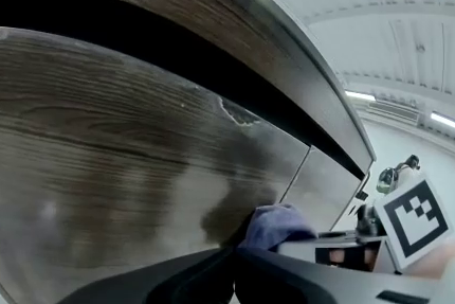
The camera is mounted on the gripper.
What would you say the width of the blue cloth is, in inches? 1.8
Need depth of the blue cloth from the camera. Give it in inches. 6.7
